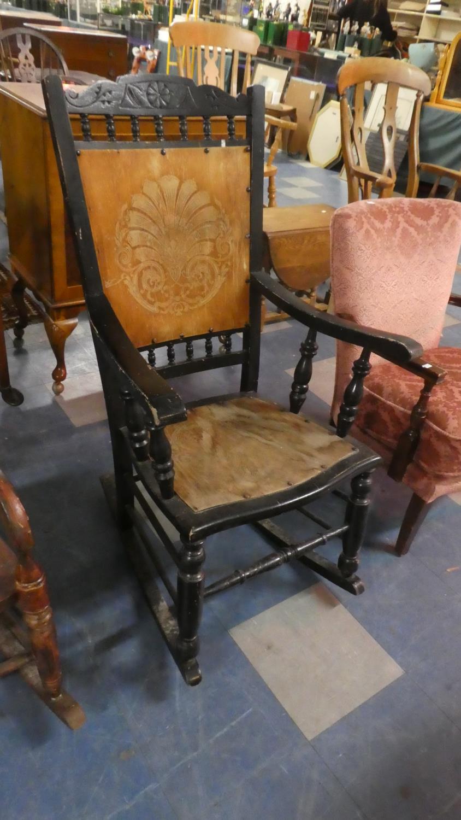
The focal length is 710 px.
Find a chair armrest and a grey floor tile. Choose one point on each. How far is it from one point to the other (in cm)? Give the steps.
Chair armrest: at (339, 326), depth: about 139.6 cm
Grey floor tile: at (314, 659), depth: about 146.3 cm
Offset in the image plane: about 68.1 cm
Depth offset = 146.3 - 139.6 = 6.7 cm
Straight-line distance = sqrt(offset in the image plane^2 + depth offset^2) = sqrt(68.1^2 + 6.7^2) = 68.4 cm
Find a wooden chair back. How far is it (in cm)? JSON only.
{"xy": [166, 208], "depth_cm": 141.2}
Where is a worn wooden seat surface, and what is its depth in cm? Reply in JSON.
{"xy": [247, 452], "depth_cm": 137.9}
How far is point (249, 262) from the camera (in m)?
1.545
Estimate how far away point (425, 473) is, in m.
1.577
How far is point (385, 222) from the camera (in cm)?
162.3
